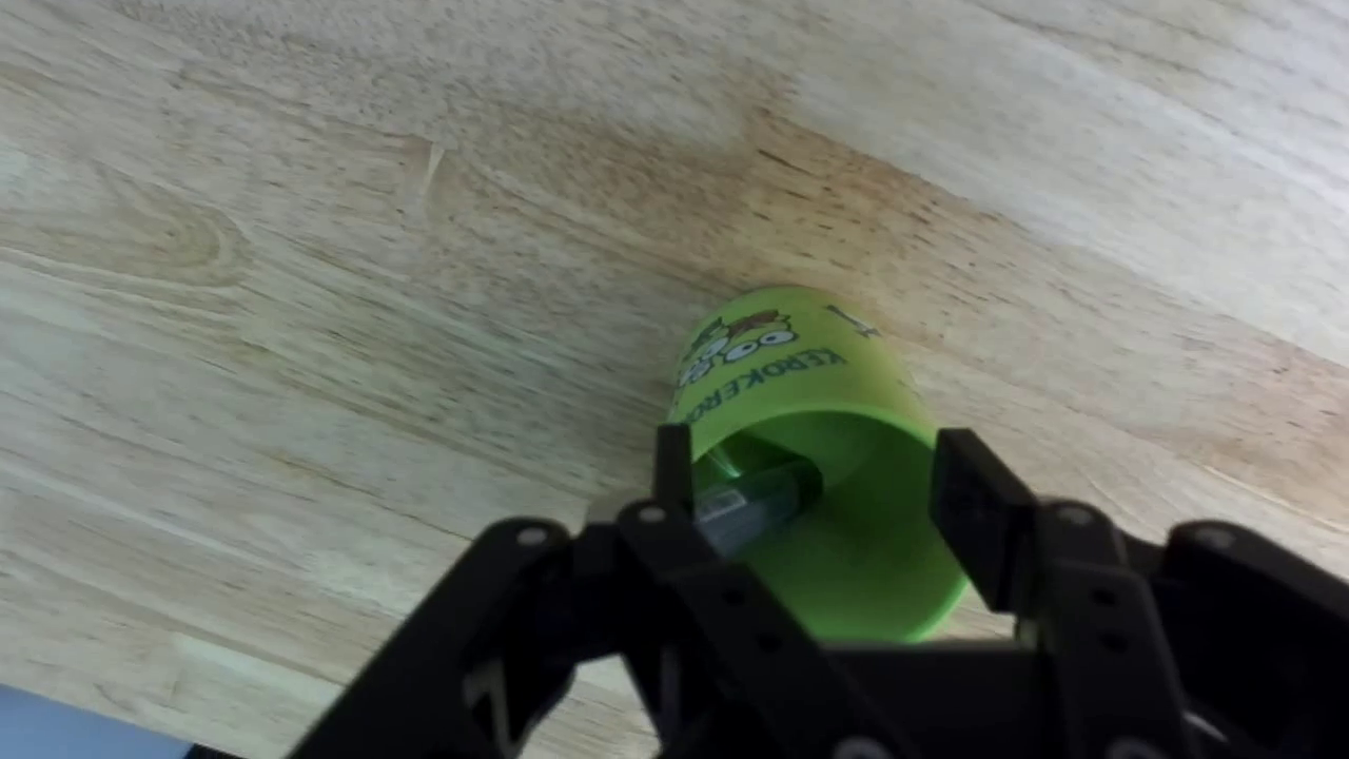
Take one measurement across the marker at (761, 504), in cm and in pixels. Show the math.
True size ~ 2.3 cm
Edges: (743, 474), (777, 529)
Size in pixels = sqrt((777 - 743)**2 + (529 - 474)**2) = 65 px
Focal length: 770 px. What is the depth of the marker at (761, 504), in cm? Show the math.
Depth = focal length * true size / size in pixels = 770 * 2.3 / 65 = 27.2 cm
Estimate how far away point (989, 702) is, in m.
0.087
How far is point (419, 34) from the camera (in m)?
0.242
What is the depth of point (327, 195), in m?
0.264
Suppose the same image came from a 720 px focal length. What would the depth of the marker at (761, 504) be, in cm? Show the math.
Depth = focal length * true size / size in pixels = 720 * 2.3 / 65 = 25.5 cm
